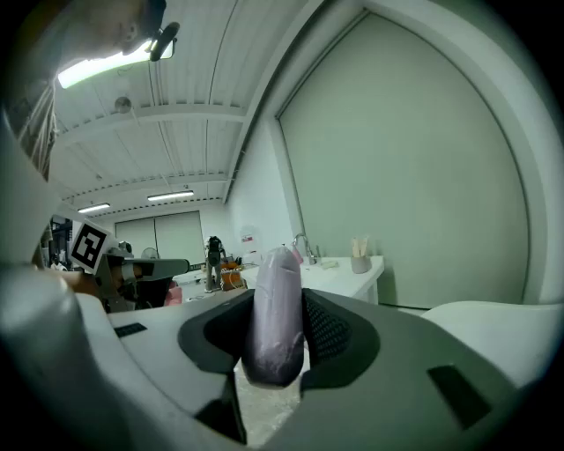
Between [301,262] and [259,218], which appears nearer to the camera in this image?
[301,262]

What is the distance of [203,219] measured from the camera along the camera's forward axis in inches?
186.67

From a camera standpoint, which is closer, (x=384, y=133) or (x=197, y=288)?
(x=384, y=133)

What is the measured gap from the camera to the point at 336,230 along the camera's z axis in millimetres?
1029

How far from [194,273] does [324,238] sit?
4990mm

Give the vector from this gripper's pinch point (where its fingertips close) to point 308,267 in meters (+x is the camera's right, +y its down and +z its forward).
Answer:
(0.222, 0.297, 0.910)

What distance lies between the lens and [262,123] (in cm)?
155.5

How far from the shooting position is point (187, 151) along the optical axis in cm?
208.4

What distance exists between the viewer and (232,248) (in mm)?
5038

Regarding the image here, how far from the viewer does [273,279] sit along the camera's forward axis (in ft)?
0.300

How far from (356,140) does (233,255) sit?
525.1 centimetres

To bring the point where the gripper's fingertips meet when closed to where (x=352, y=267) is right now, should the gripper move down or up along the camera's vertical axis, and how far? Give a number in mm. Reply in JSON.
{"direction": "down", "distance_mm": 198}

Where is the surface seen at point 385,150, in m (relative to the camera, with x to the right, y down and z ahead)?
(0.610, -0.432, 0.605)

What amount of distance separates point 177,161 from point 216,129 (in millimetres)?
1231

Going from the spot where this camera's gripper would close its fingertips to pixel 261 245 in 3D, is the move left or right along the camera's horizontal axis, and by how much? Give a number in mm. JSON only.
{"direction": "left", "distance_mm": 334}

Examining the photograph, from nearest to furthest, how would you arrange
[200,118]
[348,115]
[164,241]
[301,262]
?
[348,115]
[301,262]
[200,118]
[164,241]

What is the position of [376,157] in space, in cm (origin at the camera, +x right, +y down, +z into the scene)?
(58.1, -40.6, 66.2)

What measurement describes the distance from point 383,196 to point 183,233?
19.040 feet

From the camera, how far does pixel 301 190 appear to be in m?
1.342

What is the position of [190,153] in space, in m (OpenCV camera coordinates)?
(-1.819, -1.396, 2.169)

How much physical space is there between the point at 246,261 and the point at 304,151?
1.866 meters

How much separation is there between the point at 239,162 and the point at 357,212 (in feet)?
9.124

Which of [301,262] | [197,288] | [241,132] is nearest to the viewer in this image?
[301,262]

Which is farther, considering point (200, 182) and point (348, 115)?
point (200, 182)

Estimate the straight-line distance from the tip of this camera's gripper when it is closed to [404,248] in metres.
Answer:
0.867

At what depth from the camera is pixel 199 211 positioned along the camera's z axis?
15.495 feet

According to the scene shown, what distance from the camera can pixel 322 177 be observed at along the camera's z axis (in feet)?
3.539
